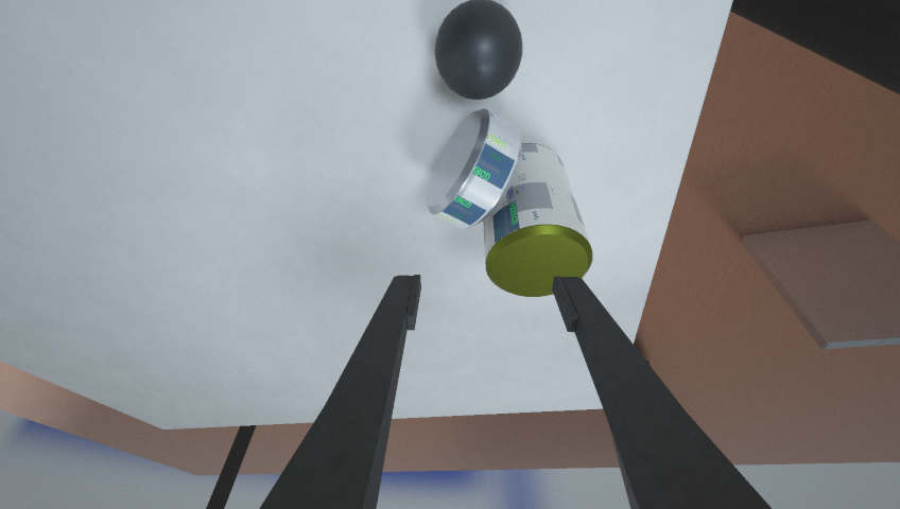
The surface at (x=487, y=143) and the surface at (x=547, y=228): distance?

approx. 6.6 centimeters

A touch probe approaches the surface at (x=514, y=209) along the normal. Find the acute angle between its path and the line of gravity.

approx. 90 degrees

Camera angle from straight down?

approx. 47 degrees

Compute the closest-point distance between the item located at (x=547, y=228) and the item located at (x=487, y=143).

approx. 0.5 centimeters

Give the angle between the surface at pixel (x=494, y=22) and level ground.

approx. 52 degrees

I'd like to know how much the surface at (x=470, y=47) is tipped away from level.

approx. 24 degrees

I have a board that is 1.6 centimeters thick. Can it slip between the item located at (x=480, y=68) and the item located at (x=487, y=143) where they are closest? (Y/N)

N

